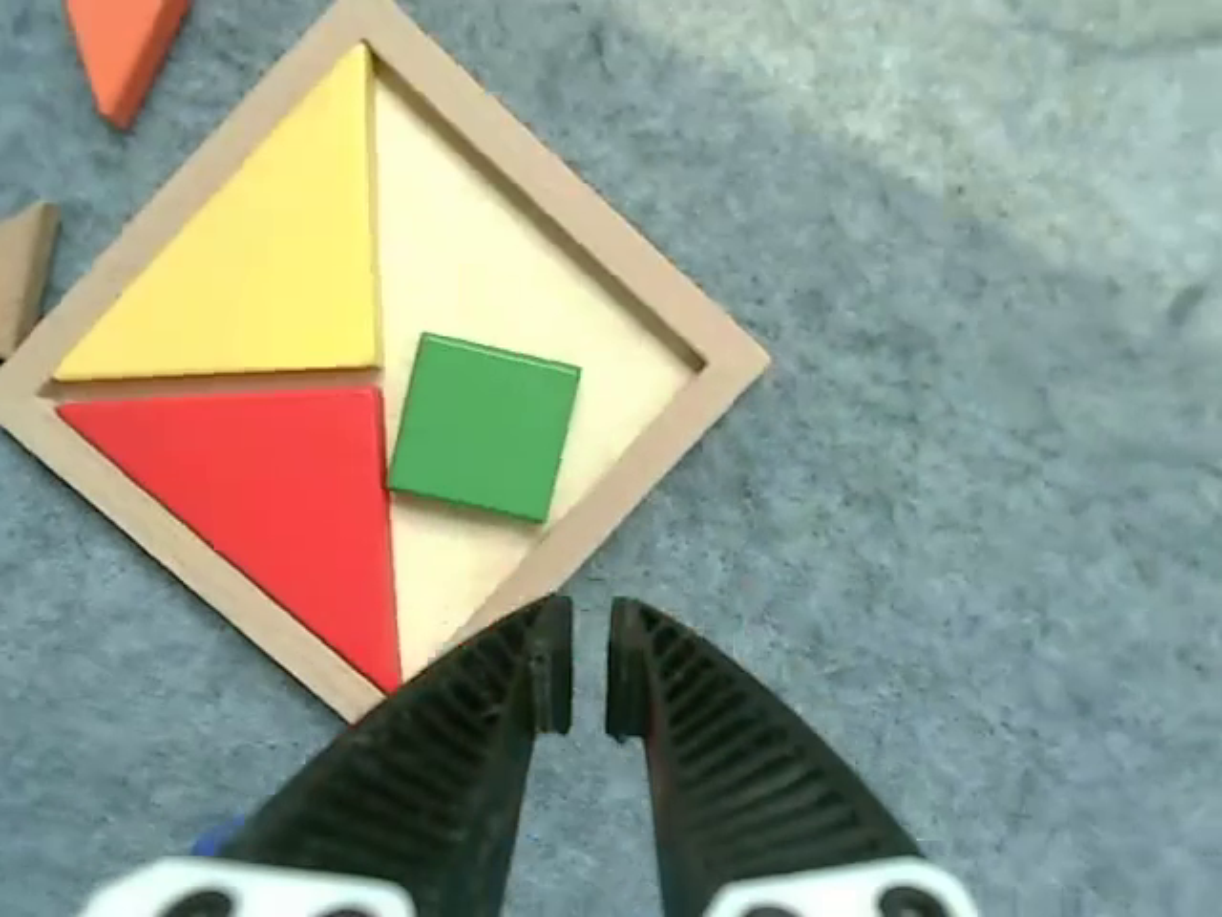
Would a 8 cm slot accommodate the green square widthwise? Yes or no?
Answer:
yes
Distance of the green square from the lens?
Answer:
18.4 cm
